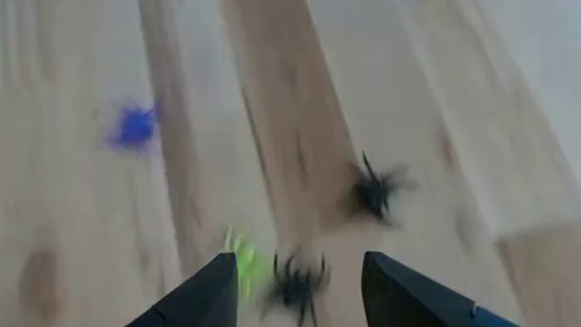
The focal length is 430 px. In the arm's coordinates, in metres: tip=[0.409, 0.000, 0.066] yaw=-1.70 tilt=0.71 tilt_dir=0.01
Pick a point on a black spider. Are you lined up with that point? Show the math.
Black spider: pixel (297, 284)
Spot straight below the gripper: (312, 299)
Gap right in the image ≈ -0.006 m
Gap up in the image ≈ 0.006 m
Image right, in the arm's axes = (cos(yaw), sin(yaw)) = (cos(-1.70), sin(-1.70)) = (-0.129, -0.992)
Image up, in the arm's axes = (-sin(yaw), cos(yaw)) = (0.992, -0.129)
Move = gap right * image right + gap up * image up = -0.006 * (-0.129, -0.992) + 0.006 * (0.992, -0.129) = (0.007, 0.005) m
Goal = tip + move = (0.409, 0.000) + (0.007, 0.005) = (0.416, 0.005) m
Length of the move = sqrt(0.007^2 + 0.005^2) = 0.009 m
Lined up (within 0.02 m)? 0.009 < 0.02, so yes
